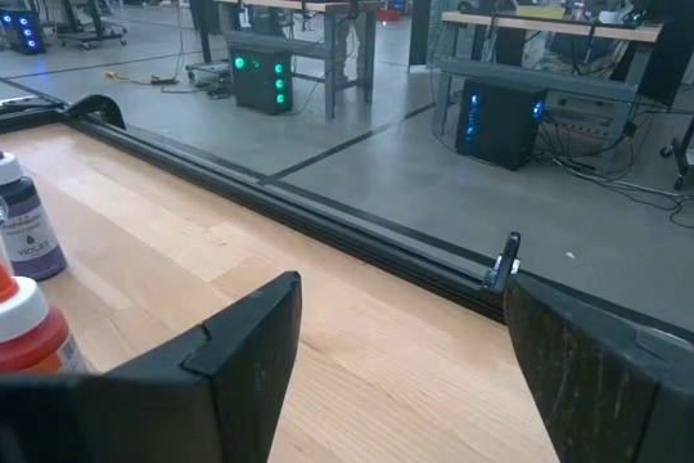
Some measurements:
Do you know how far the fingertips are from the purple bottle at pixel (30, 242)?
Answer:
Looks like 12.9 inches.
How far are the pincers' tips from the red bottle at pixel (16, 328)?
Answer:
I estimate 6.6 inches.
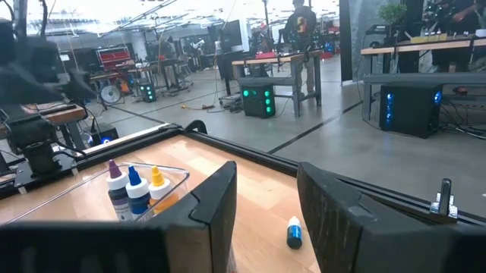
Do you know how far the fingertips are from the blue bottle at pixel (137, 186)?
Answer:
Looks like 10.0 inches.
How far are the pincers' tips from the small bottle at pixel (161, 186)?
Answer:
I estimate 8.9 inches.
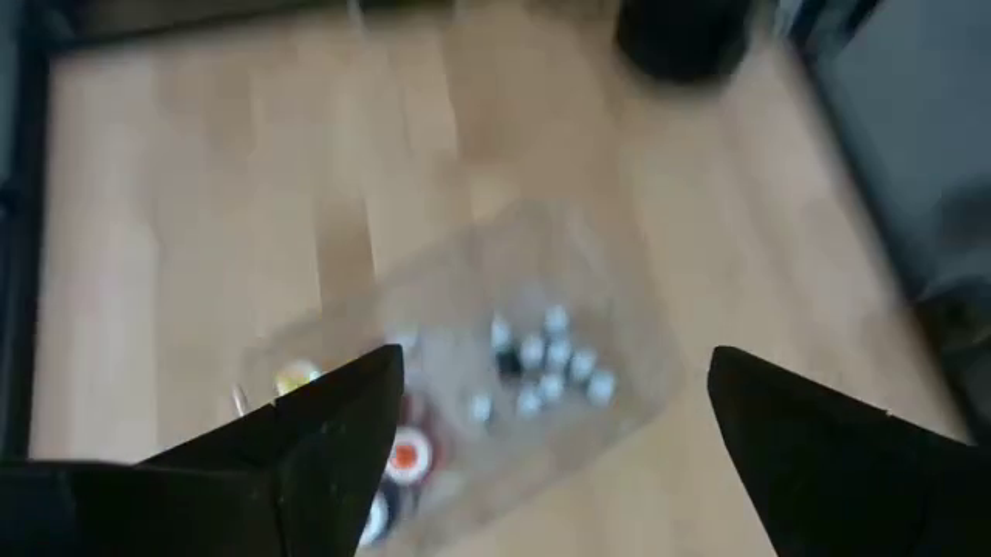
Do you know how far the fingertips are from the white cap at pixel (600, 392)?
Answer:
Looks like 11.7 inches.
